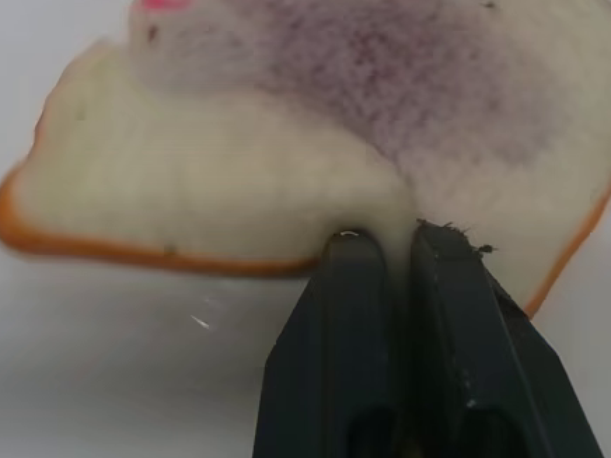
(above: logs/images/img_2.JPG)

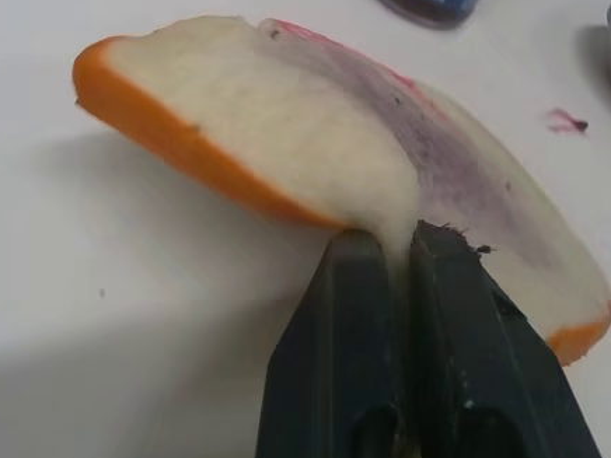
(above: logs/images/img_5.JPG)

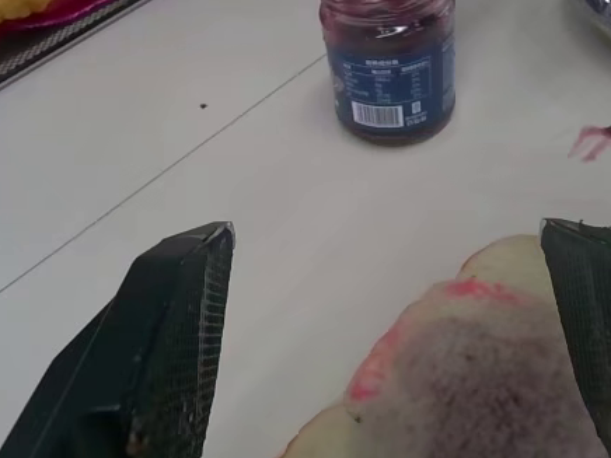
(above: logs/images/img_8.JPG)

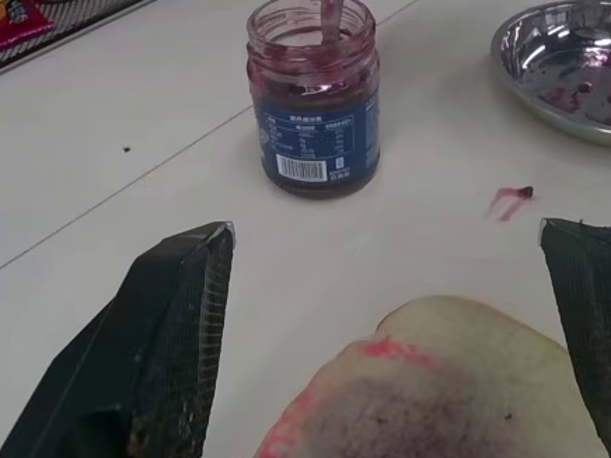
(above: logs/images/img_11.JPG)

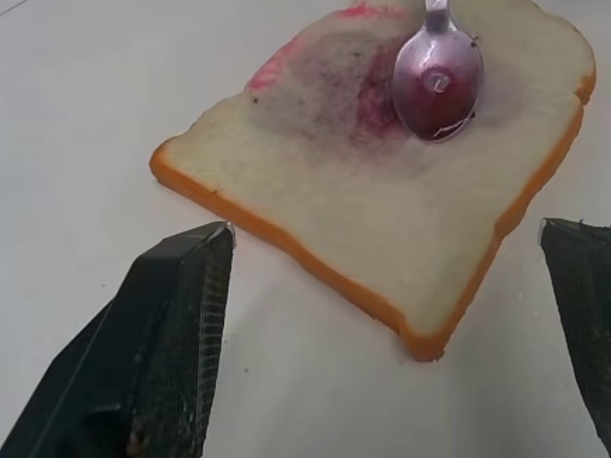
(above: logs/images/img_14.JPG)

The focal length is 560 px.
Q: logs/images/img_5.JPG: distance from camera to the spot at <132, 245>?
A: 12.4 cm.
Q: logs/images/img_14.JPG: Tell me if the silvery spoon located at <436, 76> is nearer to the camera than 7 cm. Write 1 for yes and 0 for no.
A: 0
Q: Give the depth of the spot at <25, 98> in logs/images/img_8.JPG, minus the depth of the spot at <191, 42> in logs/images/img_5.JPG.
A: 23.8 cm.
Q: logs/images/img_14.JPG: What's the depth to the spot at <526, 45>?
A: 18.2 cm.
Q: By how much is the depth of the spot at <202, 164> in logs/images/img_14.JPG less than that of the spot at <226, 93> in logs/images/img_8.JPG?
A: 14.0 cm.
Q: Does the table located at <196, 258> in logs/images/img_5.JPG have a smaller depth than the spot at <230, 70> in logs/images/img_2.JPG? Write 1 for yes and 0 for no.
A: 0
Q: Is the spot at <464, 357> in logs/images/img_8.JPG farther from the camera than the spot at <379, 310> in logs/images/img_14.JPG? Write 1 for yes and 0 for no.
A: 1
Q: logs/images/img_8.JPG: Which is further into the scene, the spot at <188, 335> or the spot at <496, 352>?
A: The spot at <496, 352>.
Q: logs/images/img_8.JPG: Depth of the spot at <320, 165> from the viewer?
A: 26.1 cm.
